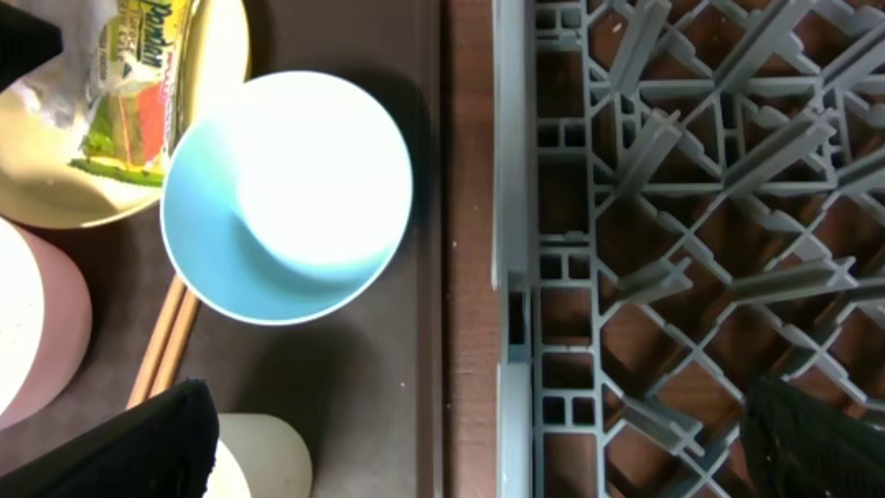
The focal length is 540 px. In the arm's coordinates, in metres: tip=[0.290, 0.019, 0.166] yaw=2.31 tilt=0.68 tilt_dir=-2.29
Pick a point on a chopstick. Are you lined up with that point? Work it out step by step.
Chopstick: at (173, 322)
Going straight down, the gripper lands at: (490, 397)
Error right in the image: about -0.170 m
Error up in the image: about 0.029 m
Image right, in the arm's axes = (cos(yaw), sin(yaw)) = (cos(2.31), sin(2.31)) = (-0.674, 0.739)
Image up, in the arm's axes = (-sin(yaw), cos(yaw)) = (-0.739, -0.674)
Move = error right * image right + error up * image up = -0.170 * (-0.674, 0.739) + 0.029 * (-0.739, -0.674) = (0.093, -0.145) m
Goal = tip + move = (0.290, 0.019) + (0.093, -0.145) = (0.383, -0.126) m
Length of the move = sqrt(0.093^2 + (-0.145)^2) = 0.172 m
Lined up (within 0.02 m)? 0.172 >= 0.02, so no
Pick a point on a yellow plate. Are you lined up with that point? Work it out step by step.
Yellow plate: at (9, 154)
Going straight down, the gripper lands at: (490, 397)
Error right in the image: about -0.284 m
Error up in the image: about 0.125 m
Image right, in the arm's axes = (cos(yaw), sin(yaw)) = (cos(2.31), sin(2.31)) = (-0.674, 0.739)
Image up, in the arm's axes = (-sin(yaw), cos(yaw)) = (-0.739, -0.674)
Move = error right * image right + error up * image up = -0.284 * (-0.674, 0.739) + 0.125 * (-0.739, -0.674) = (0.099, -0.294) m
Goal = tip + move = (0.290, 0.019) + (0.099, -0.294) = (0.389, -0.275) m
Length of the move = sqrt(0.099^2 + (-0.294)^2) = 0.310 m
Lined up (within 0.02 m)? 0.310 >= 0.02, so no
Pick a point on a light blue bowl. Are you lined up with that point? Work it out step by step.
Light blue bowl: at (287, 180)
Going straight down, the gripper lands at: (490, 397)
Error right in the image: about -0.114 m
Error up in the image: about 0.105 m
Image right, in the arm's axes = (cos(yaw), sin(yaw)) = (cos(2.31), sin(2.31)) = (-0.674, 0.739)
Image up, in the arm's axes = (-sin(yaw), cos(yaw)) = (-0.739, -0.674)
Move = error right * image right + error up * image up = -0.114 * (-0.674, 0.739) + 0.105 * (-0.739, -0.674) = (-0.001, -0.155) m
Goal = tip + move = (0.290, 0.019) + (-0.001, -0.155) = (0.289, -0.136) m
Length of the move = sqrt((-0.001)^2 + (-0.155)^2) = 0.155 m
Lined up (within 0.02 m)? 0.155 >= 0.02, so no
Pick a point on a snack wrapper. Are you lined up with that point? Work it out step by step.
Snack wrapper: at (137, 68)
Going straight down, the gripper lands at: (490, 397)
Error right in the image: about -0.204 m
Error up in the image: about 0.171 m
Image right, in the arm's axes = (cos(yaw), sin(yaw)) = (cos(2.31), sin(2.31)) = (-0.674, 0.739)
Image up, in the arm's axes = (-sin(yaw), cos(yaw)) = (-0.739, -0.674)
Move = error right * image right + error up * image up = -0.204 * (-0.674, 0.739) + 0.171 * (-0.739, -0.674) = (0.011, -0.266) m
Goal = tip + move = (0.290, 0.019) + (0.011, -0.266) = (0.301, -0.247) m
Length of the move = sqrt(0.011^2 + (-0.266)^2) = 0.266 m
Lined up (within 0.02 m)? 0.266 >= 0.02, so no
